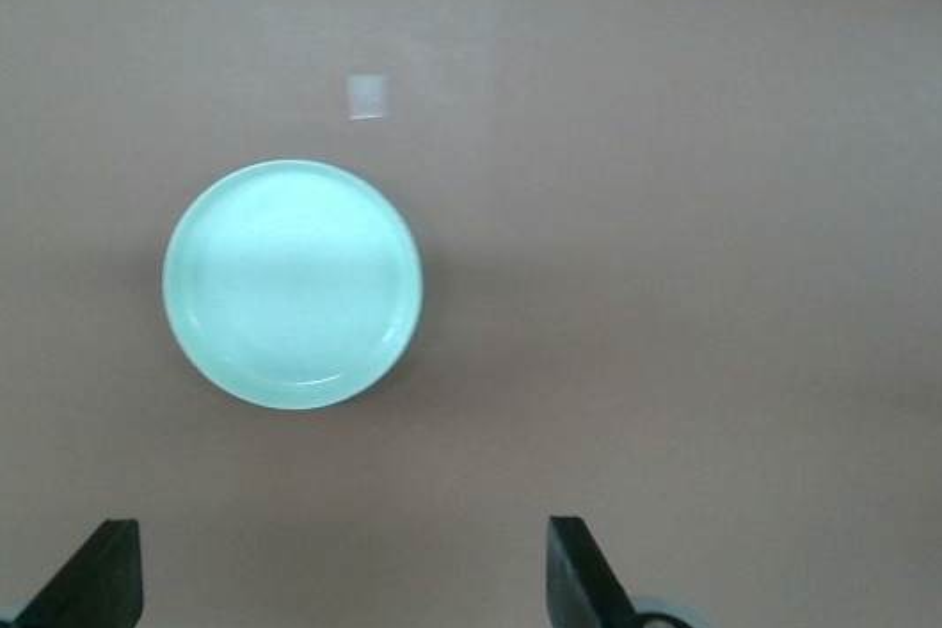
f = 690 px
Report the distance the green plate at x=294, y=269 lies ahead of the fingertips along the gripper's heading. Approximately 13.8 inches
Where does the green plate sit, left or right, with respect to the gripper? Left
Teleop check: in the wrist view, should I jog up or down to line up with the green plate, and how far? Up: 1.3 inches
